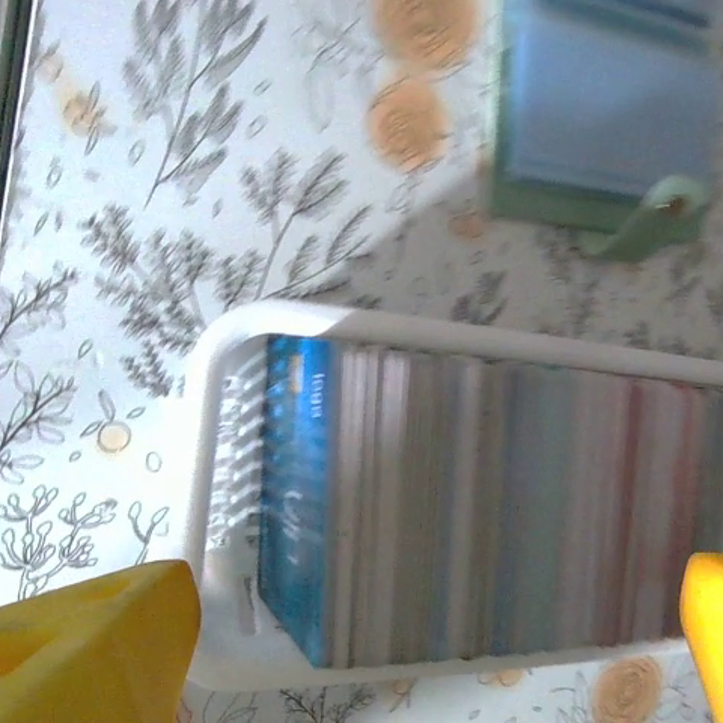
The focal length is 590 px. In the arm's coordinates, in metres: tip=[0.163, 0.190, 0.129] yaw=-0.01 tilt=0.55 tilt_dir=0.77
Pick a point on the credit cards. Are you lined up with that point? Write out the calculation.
Credit cards: at (297, 497)
Spot straight below the gripper: (341, 490)
Offset right in the image ≈ -0.008 m
Offset up in the image ≈ -0.006 m
Image right, in the arm's axes = (cos(yaw), sin(yaw)) = (cos(-0.01), sin(-0.01)) = (1.000, -0.010)
Image up, in the arm's axes = (-sin(yaw), cos(yaw)) = (0.010, 1.000)
Move = offset right × image right + offset up × image up = -0.008 × (1.000, -0.010) + (-0.006) × (0.010, 1.000) = (-0.008, -0.006) m
Goal = tip + move = (0.163, 0.190) + (-0.008, -0.006) = (0.155, 0.184) m
Distance to move = √((-0.008)² + (-0.006)²) = 0.010 m
Lined up (within 0.02 m)? 0.010 < 0.02, so yes
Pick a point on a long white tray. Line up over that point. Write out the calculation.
Long white tray: at (552, 368)
Spot straight below the gripper: (341, 490)
Offset right in the image ≈ 0.064 m
Offset up in the image ≈ 0.029 m
Image right, in the arm's axes = (cos(yaw), sin(yaw)) = (cos(-0.01), sin(-0.01)) = (1.000, -0.010)
Image up, in the arm's axes = (-sin(yaw), cos(yaw)) = (0.010, 1.000)
Move = offset right × image right + offset up × image up = 0.064 × (1.000, -0.010) + 0.029 × (0.010, 1.000) = (0.064, 0.028) m
Goal = tip + move = (0.163, 0.190) + (0.064, 0.028) = (0.227, 0.218) m
Distance to move = √(0.064² + 0.028²) = 0.070 m
Lined up before moving (within 0.02 m)? 0.070 ≥ 0.02, so no
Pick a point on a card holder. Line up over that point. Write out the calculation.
Card holder: at (609, 121)
Spot straight below the gripper: (341, 490)
Offset right in the image ≈ 0.119 m
Offset up in the image ≈ 0.119 m
Image right, in the arm's axes = (cos(yaw), sin(yaw)) = (cos(-0.01), sin(-0.01)) = (1.000, -0.010)
Image up, in the arm's axes = (-sin(yaw), cos(yaw)) = (0.010, 1.000)
Move = offset right × image right + offset up × image up = 0.119 × (1.000, -0.010) + 0.119 × (0.010, 1.000) = (0.120, 0.118) m
Goal = tip + move = (0.163, 0.190) + (0.120, 0.118) = (0.283, 0.308) m
Distance to move = √(0.120² + 0.118²) = 0.168 m
Lined up before moving (within 0.02 m)? 0.168 ≥ 0.02, so no
